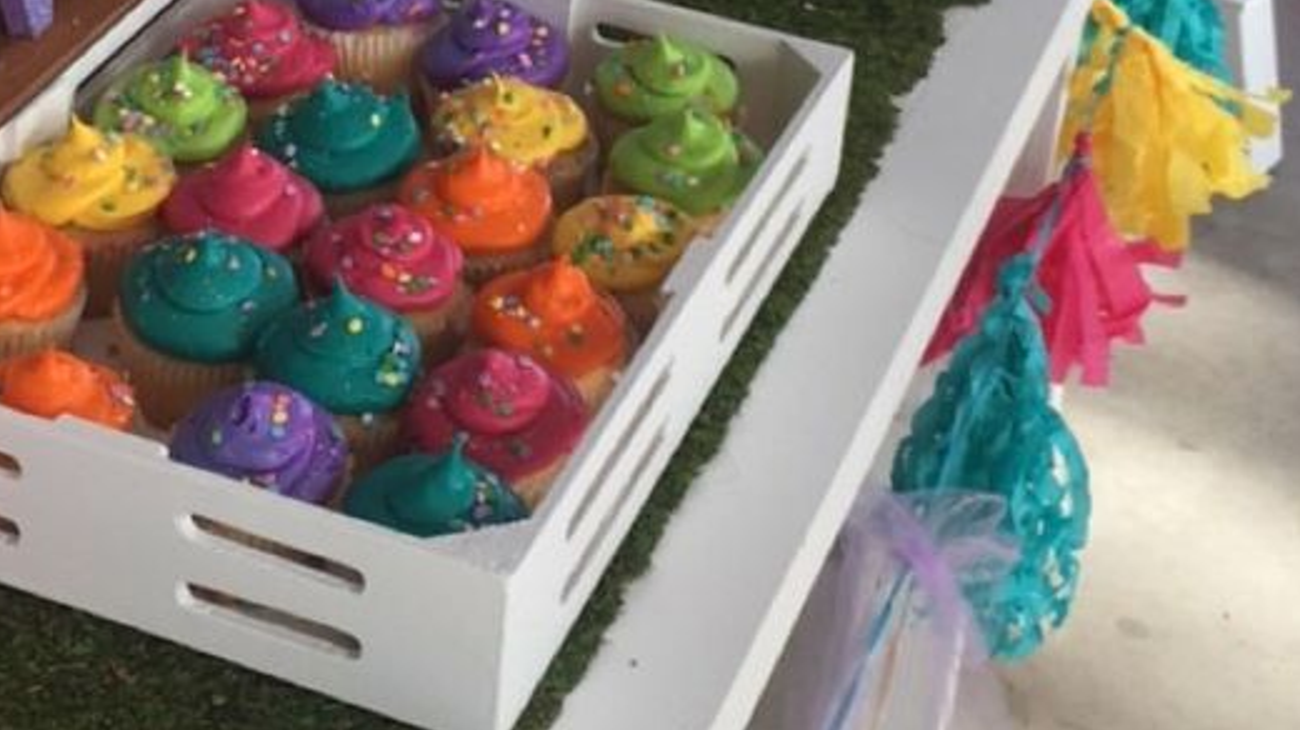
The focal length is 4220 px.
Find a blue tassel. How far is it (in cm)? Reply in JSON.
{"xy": [1006, 461], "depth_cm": 218.5}
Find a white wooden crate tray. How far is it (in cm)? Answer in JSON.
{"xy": [288, 546], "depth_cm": 162.4}
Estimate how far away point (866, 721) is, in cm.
214.3
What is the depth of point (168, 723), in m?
1.632
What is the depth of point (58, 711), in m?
1.637
